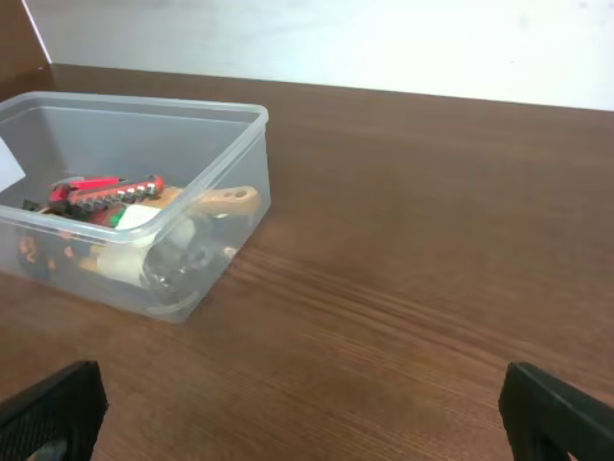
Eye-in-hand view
Estimate how far from the lens the spot at pixel [505, 304] is. Use a full sentence.
Answer: Relative to the camera, the spot at pixel [505, 304] sits at a depth of 29.7 cm.
How much more distant from the viewpoint is the spot at pixel [416, 129] than the spot at pixel [140, 345]? Use a full sentence.
Answer: Taking the spot at pixel [140, 345] as the reference, the spot at pixel [416, 129] is farther away by 21.4 cm.
Please report the distance between the lens and the spot at pixel [553, 62]. Use a full sentence.
Answer: From the look of it, the spot at pixel [553, 62] is 49.9 cm from the camera.
From the spot at pixel [505, 304], how far is the spot at pixel [416, 129]? Use a full sentence.
Answer: The direct distance between the spot at pixel [505, 304] and the spot at pixel [416, 129] works out to 27.6 cm.
Camera-to-spot at pixel [220, 418] range? Use a full sentence.
Answer: The estimated depth of the spot at pixel [220, 418] from the camera is 25.0 cm.
